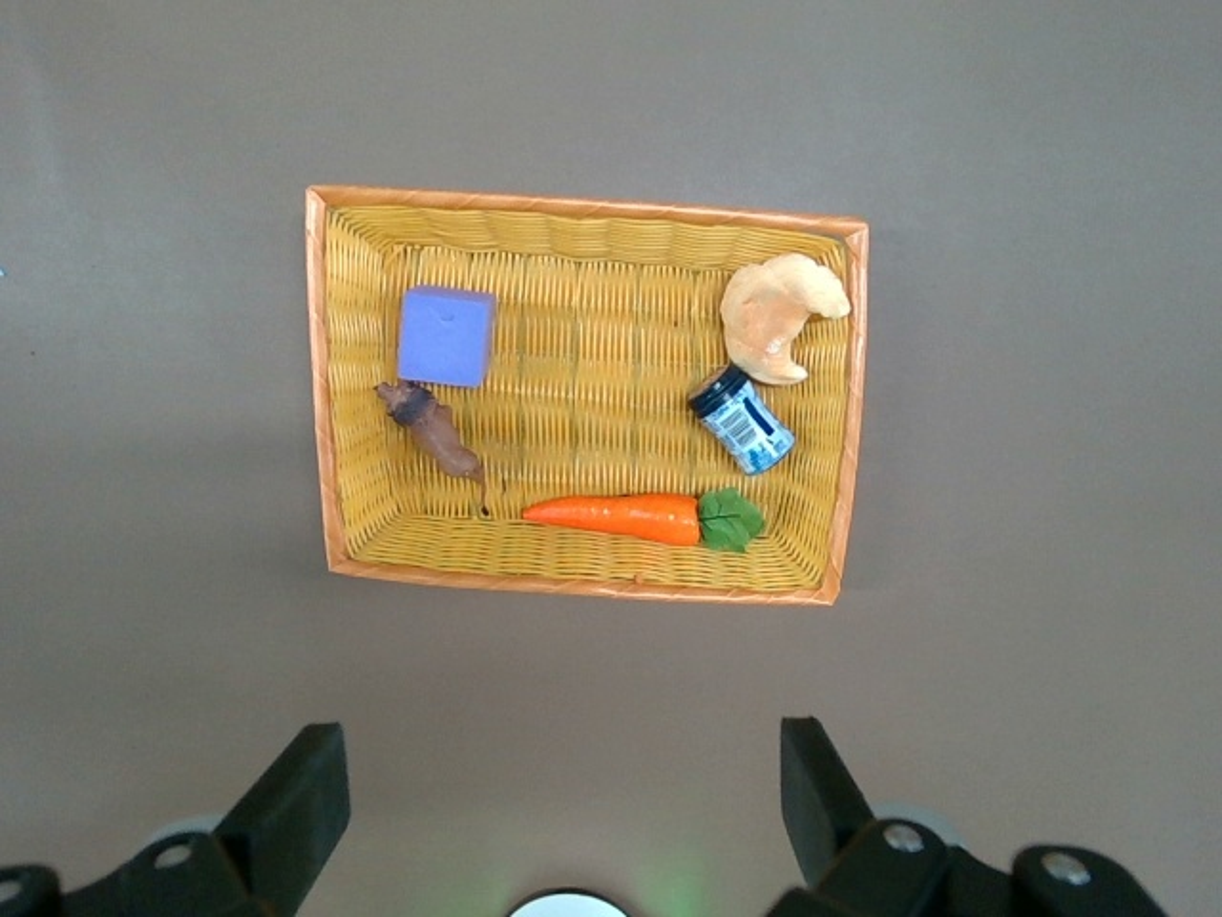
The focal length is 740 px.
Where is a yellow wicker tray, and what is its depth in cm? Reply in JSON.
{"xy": [608, 287], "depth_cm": 57.1}
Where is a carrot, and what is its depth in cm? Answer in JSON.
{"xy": [680, 520], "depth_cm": 58.1}
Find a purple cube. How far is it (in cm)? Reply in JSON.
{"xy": [447, 323], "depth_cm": 52.3}
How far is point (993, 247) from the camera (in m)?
0.566
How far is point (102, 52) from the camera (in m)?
0.548
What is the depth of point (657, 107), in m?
0.550
